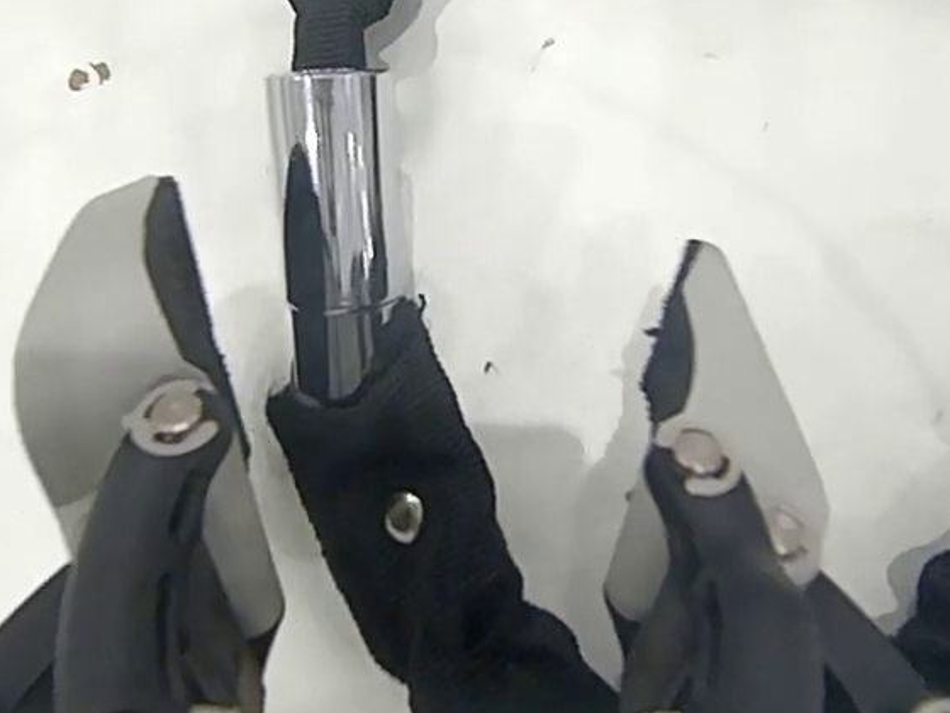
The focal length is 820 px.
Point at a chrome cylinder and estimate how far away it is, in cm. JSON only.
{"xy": [345, 279], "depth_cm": 12.0}
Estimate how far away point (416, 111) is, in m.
0.16
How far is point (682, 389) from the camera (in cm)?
10.6
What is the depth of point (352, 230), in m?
0.12
